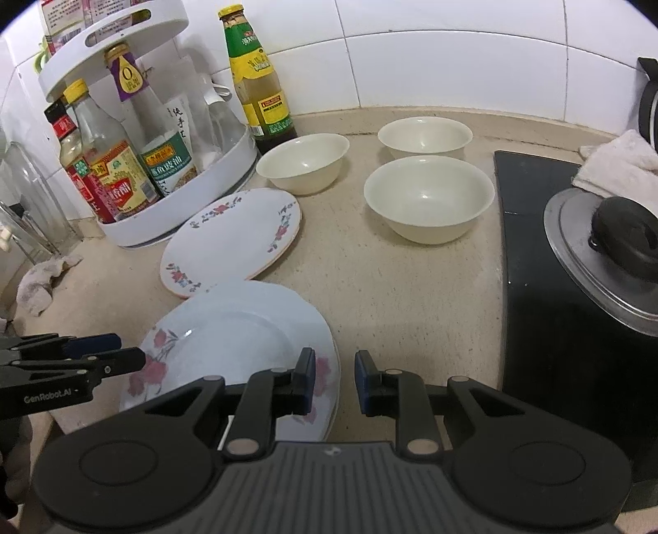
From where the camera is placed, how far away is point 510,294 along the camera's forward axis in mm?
204

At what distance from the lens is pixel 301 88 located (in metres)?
0.435

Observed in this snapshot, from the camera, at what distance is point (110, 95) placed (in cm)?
26.5

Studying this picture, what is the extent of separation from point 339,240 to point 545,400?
226 mm

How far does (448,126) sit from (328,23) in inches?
9.42

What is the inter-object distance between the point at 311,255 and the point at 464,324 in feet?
0.499

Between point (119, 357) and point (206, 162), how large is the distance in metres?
0.325

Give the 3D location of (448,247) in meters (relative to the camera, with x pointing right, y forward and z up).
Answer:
(0.103, 0.256, 0.033)

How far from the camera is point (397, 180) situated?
0.943ft

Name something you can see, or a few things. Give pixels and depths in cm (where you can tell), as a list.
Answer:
- white cloth (616, 164)
- black stove (547, 287): 19.7 cm
- black knob (627, 236)

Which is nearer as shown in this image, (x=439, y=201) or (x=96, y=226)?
(x=439, y=201)

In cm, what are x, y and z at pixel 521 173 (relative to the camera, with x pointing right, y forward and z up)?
(22.6, 29.7, 13.1)

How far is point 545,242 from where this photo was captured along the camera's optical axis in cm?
22.4

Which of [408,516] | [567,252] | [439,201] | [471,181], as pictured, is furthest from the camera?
[439,201]

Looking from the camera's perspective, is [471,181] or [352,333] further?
[471,181]

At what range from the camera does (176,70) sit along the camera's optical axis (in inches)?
11.72

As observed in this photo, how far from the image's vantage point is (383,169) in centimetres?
28.2

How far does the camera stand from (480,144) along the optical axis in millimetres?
368
